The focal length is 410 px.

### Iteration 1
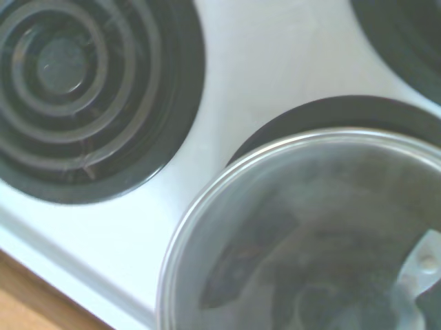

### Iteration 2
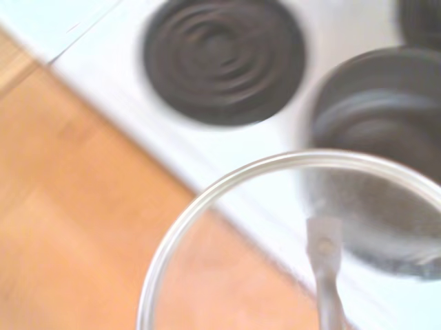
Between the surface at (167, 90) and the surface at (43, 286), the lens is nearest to the surface at (43, 286).
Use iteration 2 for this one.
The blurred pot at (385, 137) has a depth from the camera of 39.6 centimetres.
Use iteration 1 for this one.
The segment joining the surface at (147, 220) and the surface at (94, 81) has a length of 9.5 centimetres.
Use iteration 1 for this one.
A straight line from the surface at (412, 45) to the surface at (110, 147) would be 19.5 centimetres long.
